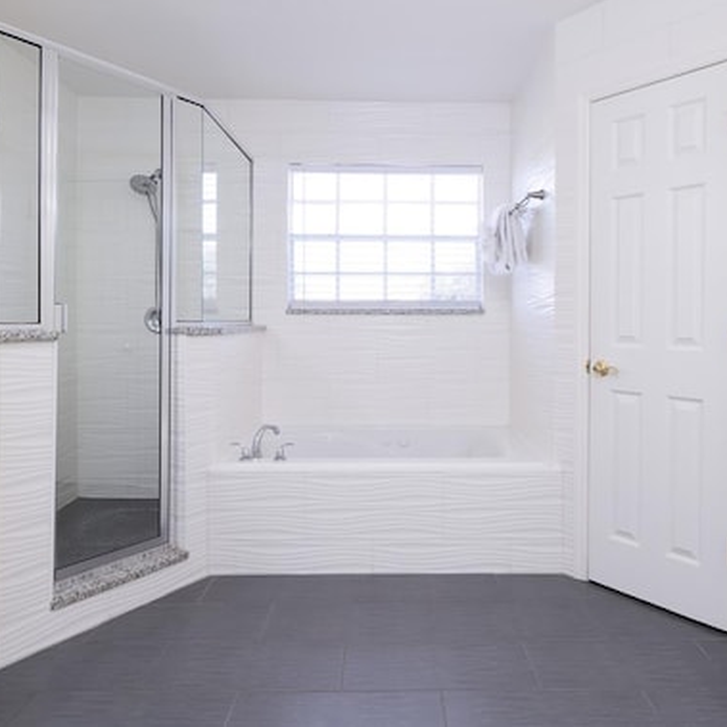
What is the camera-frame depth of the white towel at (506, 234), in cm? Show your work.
Edges: (507, 203), (507, 275)
Actual size across the line of sight ≈ 36.5 cm
Size in the image = 275 - 203 = 72 px
Focal length ≈ 600 px
Distance = focal length · actual size / size in the image = 600 · 36.5 / 72 = 304.2 cm
